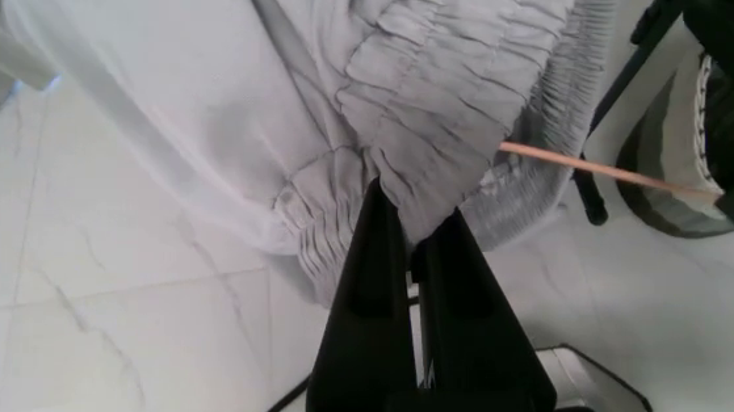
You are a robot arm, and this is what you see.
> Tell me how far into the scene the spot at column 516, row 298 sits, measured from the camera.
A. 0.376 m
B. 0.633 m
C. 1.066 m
C. 1.066 m
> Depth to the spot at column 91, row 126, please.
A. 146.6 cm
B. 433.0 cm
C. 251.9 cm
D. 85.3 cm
A. 146.6 cm
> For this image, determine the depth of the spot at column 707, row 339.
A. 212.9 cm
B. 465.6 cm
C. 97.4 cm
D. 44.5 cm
C. 97.4 cm
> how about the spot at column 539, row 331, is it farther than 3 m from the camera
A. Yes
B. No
B. No
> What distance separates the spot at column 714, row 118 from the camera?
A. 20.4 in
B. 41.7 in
B. 41.7 in
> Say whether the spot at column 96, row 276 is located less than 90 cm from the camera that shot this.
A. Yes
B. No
B. No
